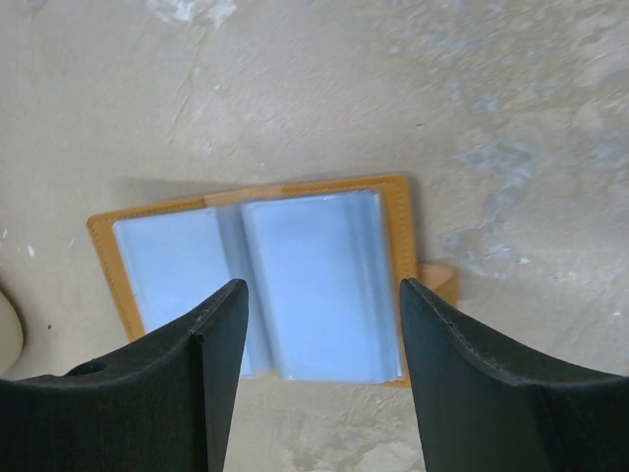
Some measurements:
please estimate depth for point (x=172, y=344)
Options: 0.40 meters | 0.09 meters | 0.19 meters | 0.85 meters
0.09 meters
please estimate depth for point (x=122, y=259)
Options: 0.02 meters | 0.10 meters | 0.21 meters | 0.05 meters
0.21 meters
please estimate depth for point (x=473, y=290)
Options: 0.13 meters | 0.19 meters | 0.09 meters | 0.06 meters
0.19 meters
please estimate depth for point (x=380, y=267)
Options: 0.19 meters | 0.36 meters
0.19 meters
